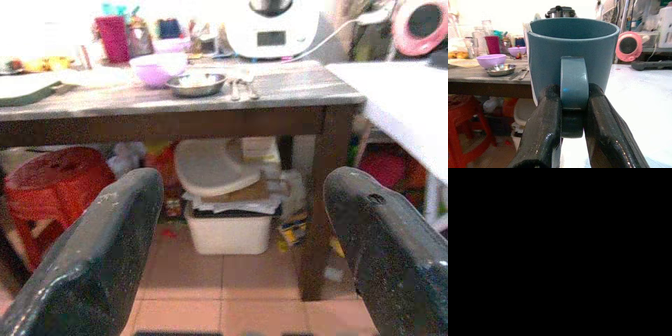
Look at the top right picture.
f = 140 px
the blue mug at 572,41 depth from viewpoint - 88 millimetres
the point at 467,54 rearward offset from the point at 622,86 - 553 millimetres
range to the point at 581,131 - 82 millimetres
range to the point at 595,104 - 68 millimetres
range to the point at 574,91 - 73 millimetres
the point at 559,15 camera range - 842 millimetres
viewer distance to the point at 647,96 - 377 millimetres
